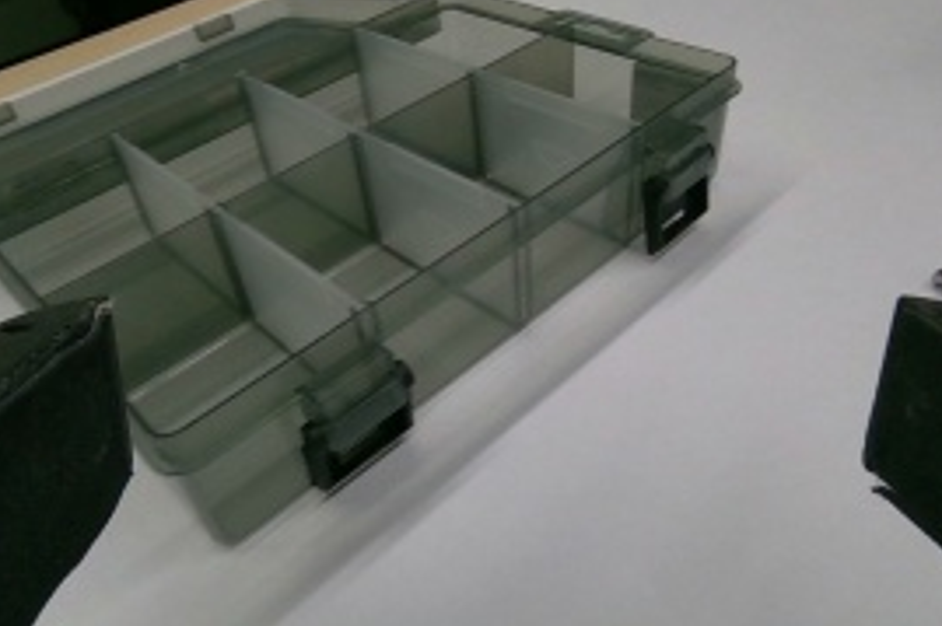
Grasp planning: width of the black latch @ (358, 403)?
1.0 inches wide.

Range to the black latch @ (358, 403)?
Roughly 6.3 inches from the viewpoint.

